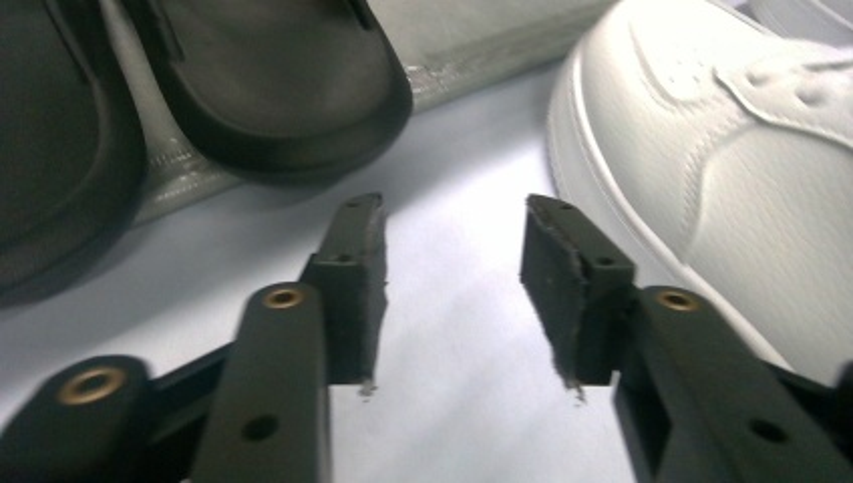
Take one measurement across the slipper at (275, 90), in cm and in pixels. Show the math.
Physical size ≈ 8.8 cm
Opposite edges: (161, 90), (409, 90)
Size in pixels = 409 - 161 = 248 px
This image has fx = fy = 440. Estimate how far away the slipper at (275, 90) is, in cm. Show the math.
Distance = focal length · physical size / size in pixels = 440 · 8.8 / 248 = 15.6 cm
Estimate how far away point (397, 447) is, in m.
0.127
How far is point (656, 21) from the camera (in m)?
0.167
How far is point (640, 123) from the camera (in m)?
0.149
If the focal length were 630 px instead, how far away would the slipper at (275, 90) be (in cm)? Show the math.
Distance = focal length · physical size / size in pixels = 630 · 8.8 / 248 = 22.4 cm
